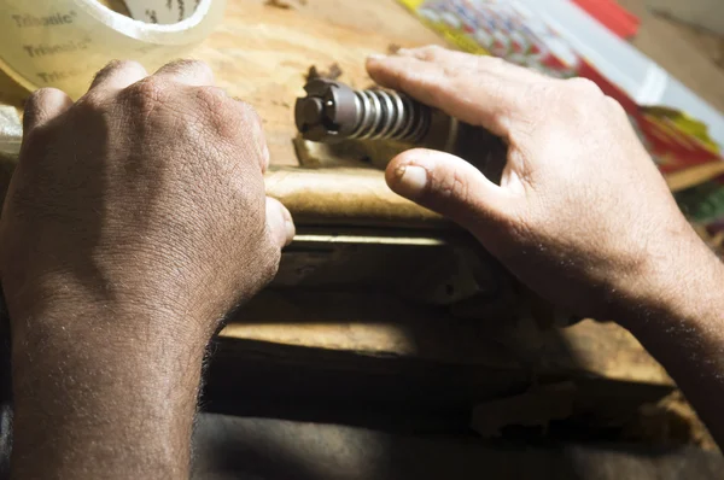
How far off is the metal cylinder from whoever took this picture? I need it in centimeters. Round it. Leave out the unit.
58
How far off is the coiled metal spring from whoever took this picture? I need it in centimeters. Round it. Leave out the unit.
60
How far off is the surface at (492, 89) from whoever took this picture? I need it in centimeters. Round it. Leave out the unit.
60
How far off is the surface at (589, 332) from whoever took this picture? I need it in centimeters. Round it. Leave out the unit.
69
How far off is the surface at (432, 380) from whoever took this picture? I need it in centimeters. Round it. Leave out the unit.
67
